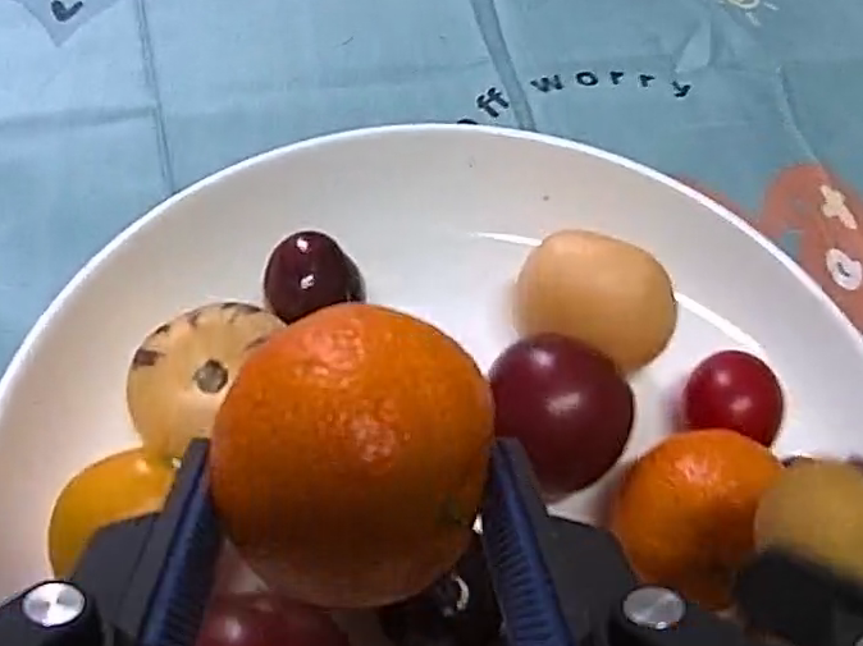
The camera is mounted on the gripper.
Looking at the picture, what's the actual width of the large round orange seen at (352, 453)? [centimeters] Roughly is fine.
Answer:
4 cm or so.
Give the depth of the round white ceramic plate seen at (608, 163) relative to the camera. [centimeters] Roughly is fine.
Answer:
I'd estimate 24 cm.
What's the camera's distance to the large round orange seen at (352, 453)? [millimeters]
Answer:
Estimated at 97 mm.
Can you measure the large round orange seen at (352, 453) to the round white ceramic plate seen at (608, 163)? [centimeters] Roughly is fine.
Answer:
They're about 17 cm apart.
